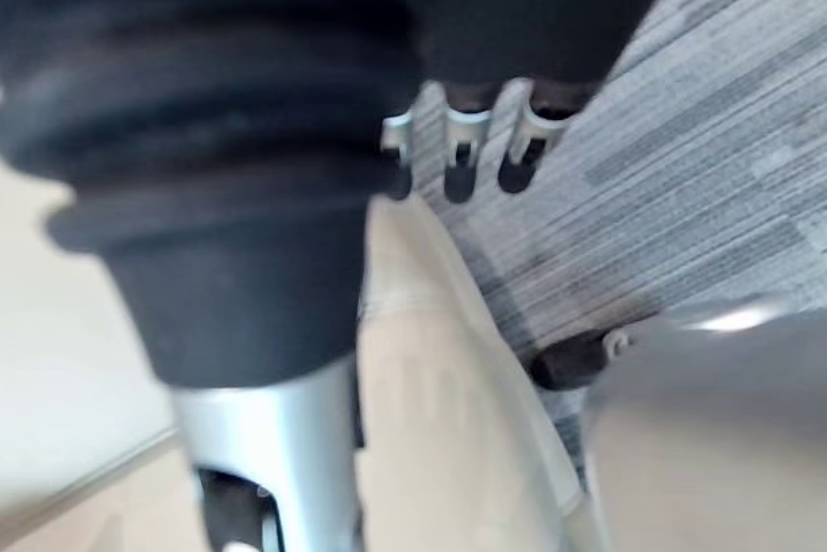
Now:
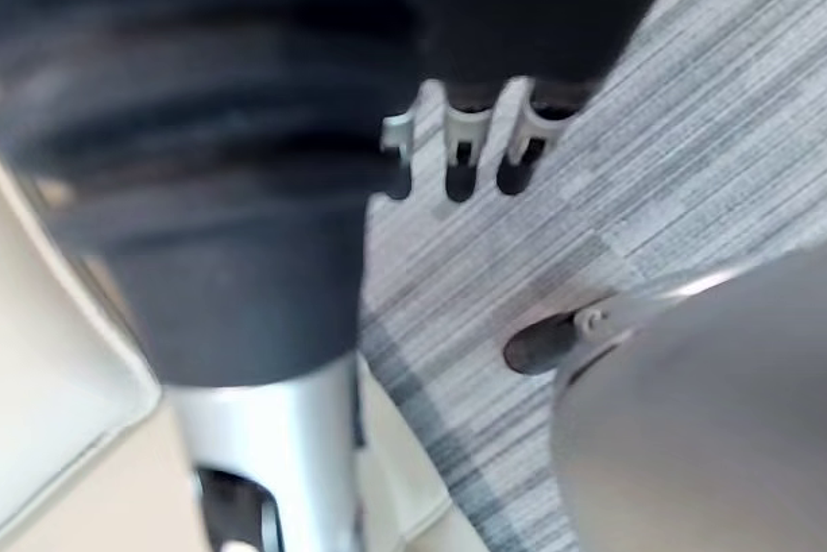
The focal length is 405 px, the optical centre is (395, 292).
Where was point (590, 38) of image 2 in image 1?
on the gripper
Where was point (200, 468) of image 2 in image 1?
on the gripper
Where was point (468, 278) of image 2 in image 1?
[625, 252]
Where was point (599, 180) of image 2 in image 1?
[806, 159]
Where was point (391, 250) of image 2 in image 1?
[536, 211]
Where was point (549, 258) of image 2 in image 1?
[731, 241]
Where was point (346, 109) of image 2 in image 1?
on the gripper
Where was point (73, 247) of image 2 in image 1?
on the gripper
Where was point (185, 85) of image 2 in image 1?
on the gripper
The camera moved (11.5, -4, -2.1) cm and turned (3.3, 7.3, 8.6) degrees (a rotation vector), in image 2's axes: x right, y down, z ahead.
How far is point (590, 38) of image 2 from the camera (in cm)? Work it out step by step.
In image 1: it moves with the camera, so can't triangulate
Estimated depth ≈ 6.3 cm
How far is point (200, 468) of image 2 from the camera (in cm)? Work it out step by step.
In image 1: it moves with the camera, so can't triangulate
Estimated depth ≈ 5.3 cm
